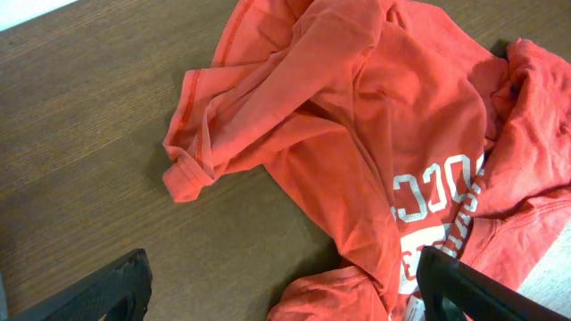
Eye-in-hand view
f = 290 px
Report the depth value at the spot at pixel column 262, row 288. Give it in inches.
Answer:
It's 11.0 inches away.
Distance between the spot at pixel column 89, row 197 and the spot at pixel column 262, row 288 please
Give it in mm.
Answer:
My estimate is 185 millimeters.
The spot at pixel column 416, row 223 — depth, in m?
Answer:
It's roughly 0.300 meters from the lens.
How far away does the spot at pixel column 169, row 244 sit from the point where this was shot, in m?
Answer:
Somewhere near 0.273 meters.
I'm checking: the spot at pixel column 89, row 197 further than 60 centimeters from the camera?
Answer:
no
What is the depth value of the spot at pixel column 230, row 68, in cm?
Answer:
Estimated at 29.4 centimeters.
